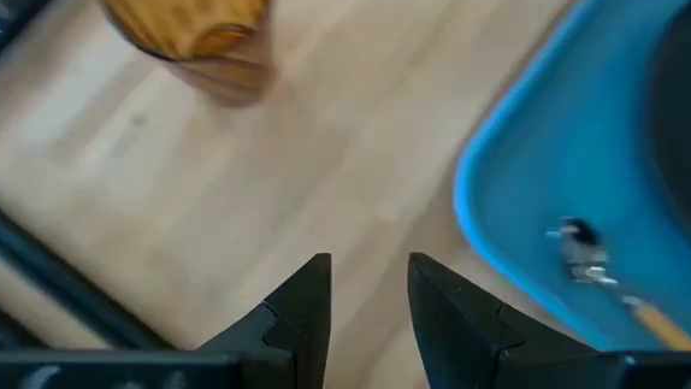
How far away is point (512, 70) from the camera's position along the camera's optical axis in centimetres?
32.9

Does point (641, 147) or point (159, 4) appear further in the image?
point (641, 147)

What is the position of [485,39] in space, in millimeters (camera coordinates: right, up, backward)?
(117, 130, -331)

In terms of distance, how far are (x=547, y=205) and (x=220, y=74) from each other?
266 millimetres

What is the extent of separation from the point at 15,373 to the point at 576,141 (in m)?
0.371

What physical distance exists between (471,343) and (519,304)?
0.277m

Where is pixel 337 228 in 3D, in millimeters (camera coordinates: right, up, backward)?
(-6, -27, -307)

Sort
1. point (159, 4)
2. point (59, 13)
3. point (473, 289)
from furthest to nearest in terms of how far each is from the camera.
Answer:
1. point (59, 13)
2. point (159, 4)
3. point (473, 289)

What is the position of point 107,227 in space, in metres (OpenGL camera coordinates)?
(-0.184, -0.025, -0.295)

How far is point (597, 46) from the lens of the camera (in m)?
0.335

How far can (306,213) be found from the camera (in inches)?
12.05

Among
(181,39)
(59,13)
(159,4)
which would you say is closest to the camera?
(159,4)

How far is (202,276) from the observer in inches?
11.66

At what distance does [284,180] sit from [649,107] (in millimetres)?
304

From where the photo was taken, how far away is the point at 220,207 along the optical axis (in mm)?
302

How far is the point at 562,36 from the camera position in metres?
0.313

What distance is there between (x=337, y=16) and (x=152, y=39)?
15.1 cm

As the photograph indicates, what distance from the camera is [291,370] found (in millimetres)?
55

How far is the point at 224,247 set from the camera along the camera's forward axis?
0.299 m

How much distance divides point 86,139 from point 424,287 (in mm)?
312

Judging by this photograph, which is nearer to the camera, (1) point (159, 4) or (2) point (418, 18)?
(1) point (159, 4)

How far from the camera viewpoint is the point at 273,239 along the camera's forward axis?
0.303m
